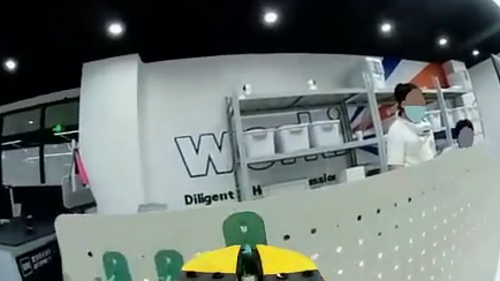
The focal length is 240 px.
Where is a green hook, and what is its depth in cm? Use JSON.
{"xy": [244, 228], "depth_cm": 13.5}
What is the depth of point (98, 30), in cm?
238.7
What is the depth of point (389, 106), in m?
2.932
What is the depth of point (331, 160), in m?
2.807
